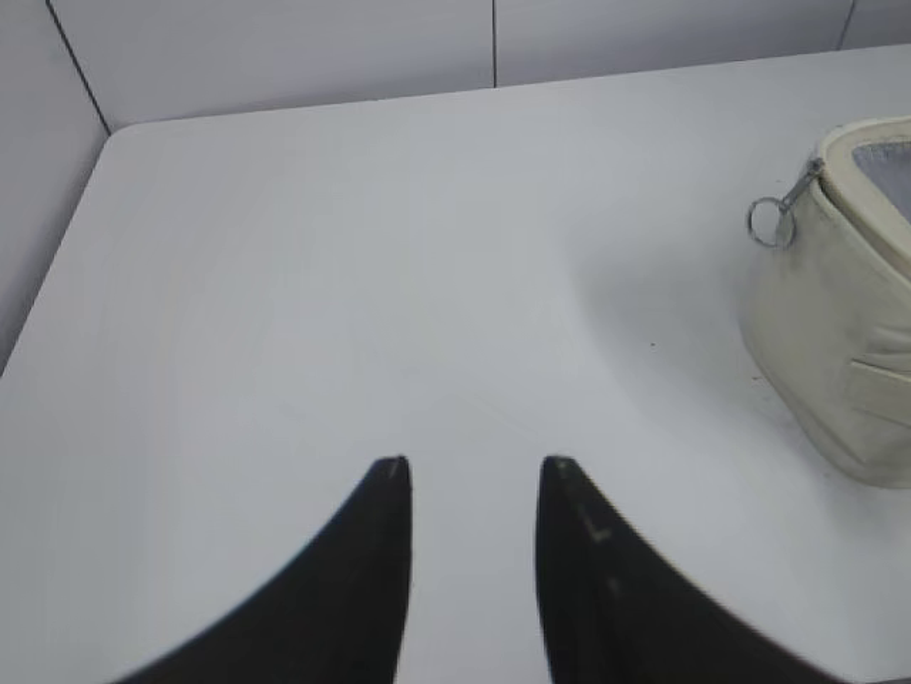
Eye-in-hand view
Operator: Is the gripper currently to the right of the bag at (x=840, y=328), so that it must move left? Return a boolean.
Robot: False
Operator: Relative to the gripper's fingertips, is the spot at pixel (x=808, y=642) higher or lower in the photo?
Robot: The spot at pixel (x=808, y=642) is lower in the photo.
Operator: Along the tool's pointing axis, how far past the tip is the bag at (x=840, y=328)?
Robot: 22.7 centimeters along the approach axis.
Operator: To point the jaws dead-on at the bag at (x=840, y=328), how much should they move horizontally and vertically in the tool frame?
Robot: The gripper should go 18.6 centimeters right and 5.4 centimeters down.
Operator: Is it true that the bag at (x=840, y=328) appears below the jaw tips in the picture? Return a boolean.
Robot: False.
